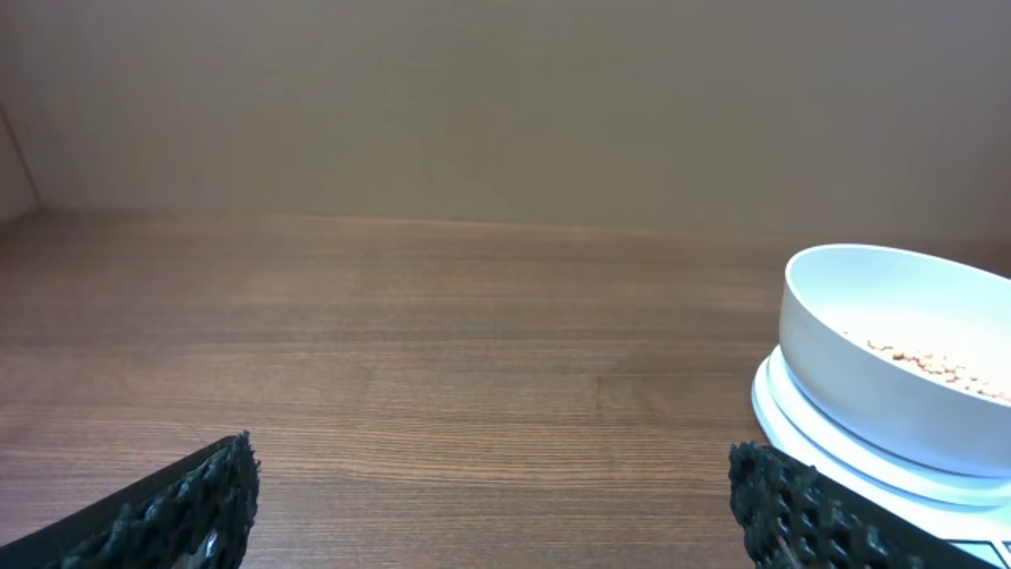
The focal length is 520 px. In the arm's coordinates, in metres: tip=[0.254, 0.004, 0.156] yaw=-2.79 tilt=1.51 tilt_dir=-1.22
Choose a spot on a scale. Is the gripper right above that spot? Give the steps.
Scale: pixel (956, 504)
Where the gripper would land: below the picture
Error right in the picture: about 0.239 m
Error up in the picture: about 0.106 m
Picture right, in the arm's axes = (cos(yaw), sin(yaw)) = (cos(-2.79), sin(-2.79)) = (-0.939, -0.344)
Picture up, in the arm's axes = (-sin(yaw), cos(yaw)) = (0.344, -0.939)
Move = error right * picture right + error up * picture up = 0.239 * (-0.939, -0.344) + 0.106 * (0.344, -0.939) = (-0.188, -0.182) m
Target = tip + move = (0.254, 0.004) + (-0.188, -0.182) = (0.066, -0.178) m
Distance to move = sqrt((-0.188)^2 + (-0.182)^2) = 0.262 m
Lined up (within 0.02 m)? 0.262 >= 0.02, so no
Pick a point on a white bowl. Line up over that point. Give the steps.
White bowl: pixel (879, 293)
Where the gripper would land: below the picture
Error right in the picture: about 0.267 m
Error up in the picture: about 0.243 m
Picture right, in the arm's axes = (cos(yaw), sin(yaw)) = (cos(-2.79), sin(-2.79)) = (-0.939, -0.344)
Picture up, in the arm's axes = (-sin(yaw), cos(yaw)) = (0.344, -0.939)
Move = error right * picture right + error up * picture up = 0.267 * (-0.939, -0.344) + 0.243 * (0.344, -0.939) = (-0.167, -0.320) m
Target = tip + move = (0.254, 0.004) + (-0.167, -0.320) = (0.087, -0.316) m
Distance to move = sqrt((-0.167)^2 + (-0.320)^2) = 0.361 m
Lined up before the move (within 0.02 m)? 0.361 >= 0.02, so no
